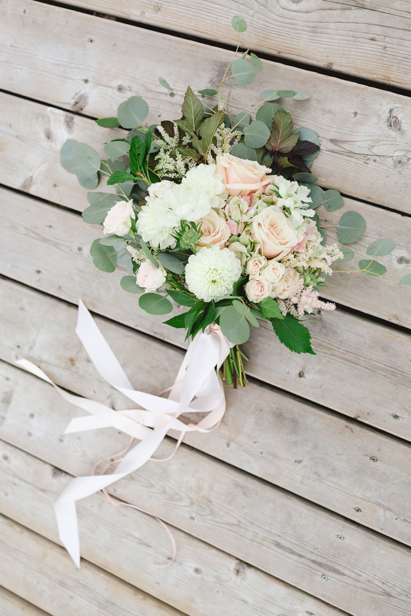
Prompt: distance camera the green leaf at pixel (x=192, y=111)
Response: 93.4 cm

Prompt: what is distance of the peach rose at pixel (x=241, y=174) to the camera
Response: 85.8 cm

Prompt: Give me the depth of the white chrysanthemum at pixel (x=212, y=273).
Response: 77.9 cm

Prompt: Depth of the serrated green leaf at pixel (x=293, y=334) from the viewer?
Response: 85.8 cm

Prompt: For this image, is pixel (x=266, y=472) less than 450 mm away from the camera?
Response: No

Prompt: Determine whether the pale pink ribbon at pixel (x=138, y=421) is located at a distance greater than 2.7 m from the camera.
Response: No

